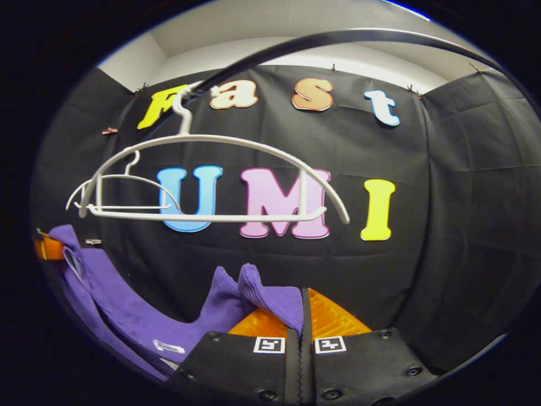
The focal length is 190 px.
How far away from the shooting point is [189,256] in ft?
2.30

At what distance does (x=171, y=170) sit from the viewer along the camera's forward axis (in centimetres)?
69.3

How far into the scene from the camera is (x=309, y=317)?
0.09 metres

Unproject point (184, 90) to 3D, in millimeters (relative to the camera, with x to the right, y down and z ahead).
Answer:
(-120, -164, 173)

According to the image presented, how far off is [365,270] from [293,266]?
0.34 metres

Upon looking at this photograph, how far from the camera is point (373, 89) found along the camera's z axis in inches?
28.19

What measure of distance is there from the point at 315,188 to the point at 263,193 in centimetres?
20.5

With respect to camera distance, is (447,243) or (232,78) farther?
(232,78)

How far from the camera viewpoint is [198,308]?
2.246 ft

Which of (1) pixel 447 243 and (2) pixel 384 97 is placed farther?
(2) pixel 384 97

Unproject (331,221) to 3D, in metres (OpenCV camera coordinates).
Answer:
(0.242, 0.086, 0.683)

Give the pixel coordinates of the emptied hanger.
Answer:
(207, 180)

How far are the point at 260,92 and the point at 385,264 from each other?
3.662 ft

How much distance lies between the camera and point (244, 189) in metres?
0.70

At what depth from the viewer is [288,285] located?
67.1cm

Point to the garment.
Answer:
(122, 310)

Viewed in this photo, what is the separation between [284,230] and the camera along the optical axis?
0.69 metres

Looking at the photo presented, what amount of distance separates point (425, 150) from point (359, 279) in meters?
0.88
